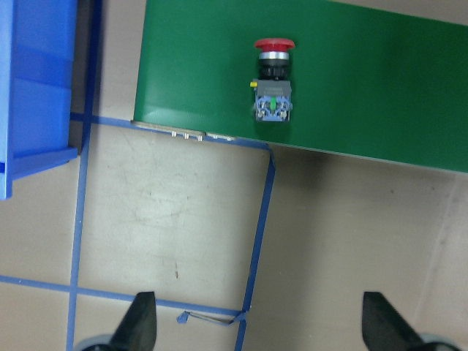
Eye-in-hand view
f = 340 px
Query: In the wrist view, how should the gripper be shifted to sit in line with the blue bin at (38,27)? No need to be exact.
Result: 21 cm left and 18 cm up, then it's aligned.
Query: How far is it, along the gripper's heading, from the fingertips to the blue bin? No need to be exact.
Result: The blue bin: 19 cm.
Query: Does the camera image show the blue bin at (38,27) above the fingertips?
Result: Yes.
